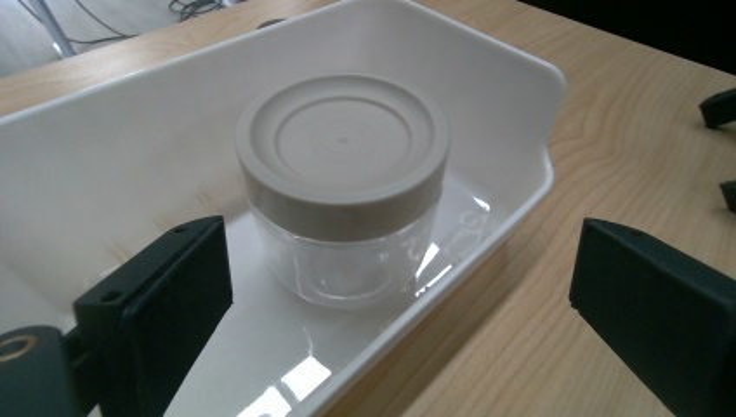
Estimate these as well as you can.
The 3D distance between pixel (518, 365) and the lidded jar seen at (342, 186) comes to 123 millimetres.
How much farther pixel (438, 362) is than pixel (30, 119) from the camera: 36 millimetres.
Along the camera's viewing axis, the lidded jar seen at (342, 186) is 123 millimetres out.
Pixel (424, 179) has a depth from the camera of 123 millimetres.
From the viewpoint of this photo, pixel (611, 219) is 233 millimetres away.
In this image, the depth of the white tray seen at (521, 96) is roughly 187 millimetres.
